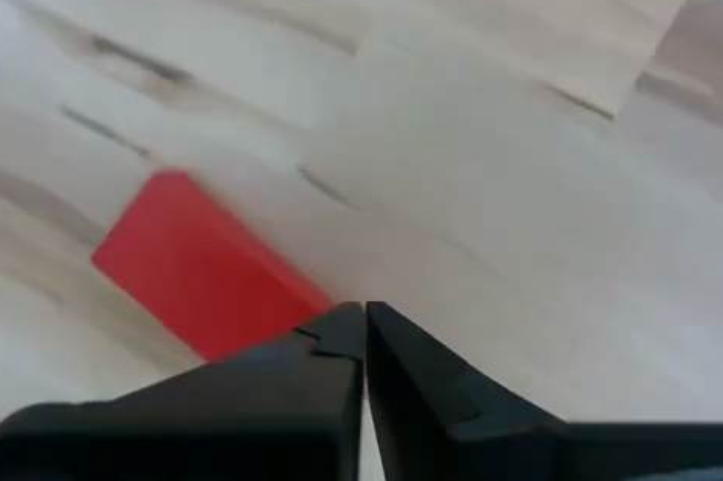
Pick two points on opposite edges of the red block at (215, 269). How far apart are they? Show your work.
True size: about 3.2 cm
Edge pixels: (167, 325), (249, 232)
Size in the image = sqrt((249 - 167)^2 + (325 - 232)^2) = 124 px
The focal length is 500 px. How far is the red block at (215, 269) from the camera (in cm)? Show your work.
Depth = focal length * true size / size in the image = 500 * 3.2 / 124 = 12.9 cm
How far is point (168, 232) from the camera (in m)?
0.13
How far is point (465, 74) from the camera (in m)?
0.12
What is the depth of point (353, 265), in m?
0.13
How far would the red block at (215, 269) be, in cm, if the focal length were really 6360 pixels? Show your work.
Depth = focal length * true size / size in the image = 6360 * 3.2 / 124 = 164.1 cm
